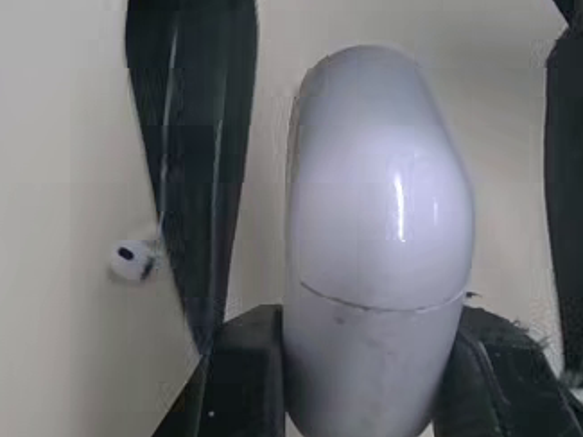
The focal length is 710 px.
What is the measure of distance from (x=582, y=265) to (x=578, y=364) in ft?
0.041

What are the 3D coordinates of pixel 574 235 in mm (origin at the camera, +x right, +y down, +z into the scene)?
(37, 2, 92)

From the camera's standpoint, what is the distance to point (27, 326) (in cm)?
23.6

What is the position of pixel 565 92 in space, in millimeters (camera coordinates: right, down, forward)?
(40, -19, 104)

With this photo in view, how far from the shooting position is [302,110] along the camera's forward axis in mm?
83

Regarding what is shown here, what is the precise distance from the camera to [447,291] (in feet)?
0.238

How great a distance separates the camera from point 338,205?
0.072 meters

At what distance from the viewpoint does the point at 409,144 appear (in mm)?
73

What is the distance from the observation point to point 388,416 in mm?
78

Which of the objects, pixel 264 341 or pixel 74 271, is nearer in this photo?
pixel 264 341

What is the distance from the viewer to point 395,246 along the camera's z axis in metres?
0.070

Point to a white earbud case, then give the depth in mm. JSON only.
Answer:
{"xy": [379, 231], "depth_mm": 70}

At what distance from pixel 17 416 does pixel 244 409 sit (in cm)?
17.2

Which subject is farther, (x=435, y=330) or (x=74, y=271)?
(x=74, y=271)

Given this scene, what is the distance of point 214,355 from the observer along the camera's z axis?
0.075m

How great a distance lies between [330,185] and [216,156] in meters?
0.025
